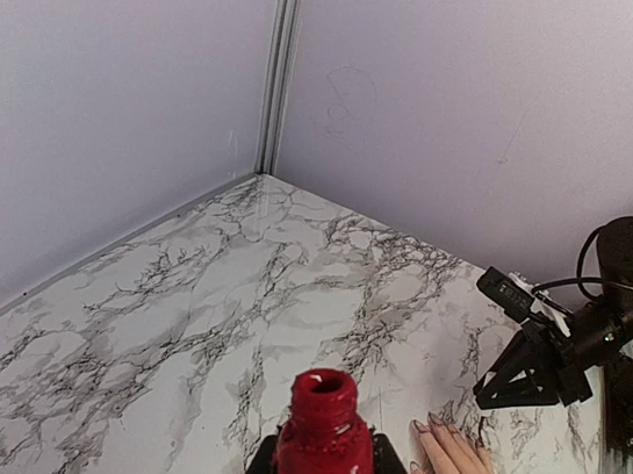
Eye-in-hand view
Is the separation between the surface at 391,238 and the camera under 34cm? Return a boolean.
False

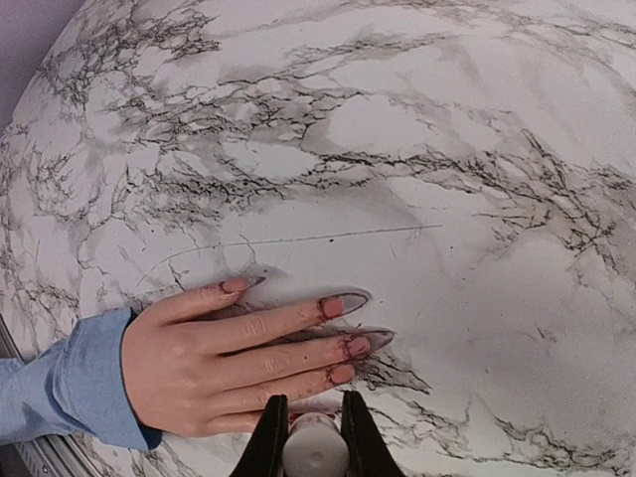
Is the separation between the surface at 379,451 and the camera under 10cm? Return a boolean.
True

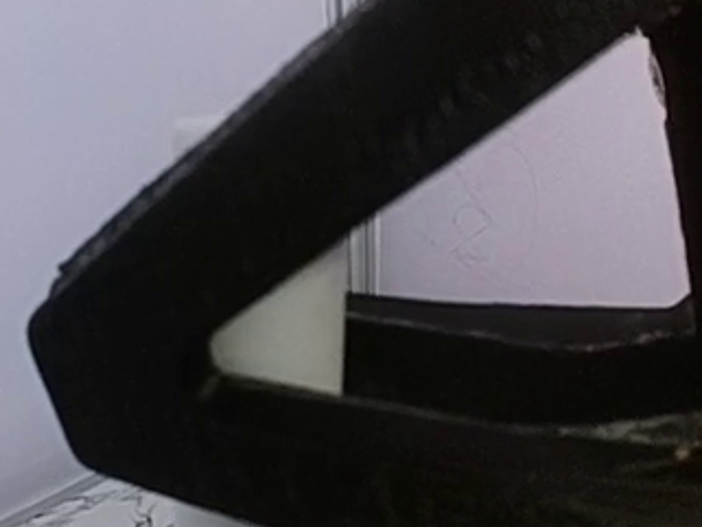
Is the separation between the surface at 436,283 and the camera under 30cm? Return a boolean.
False

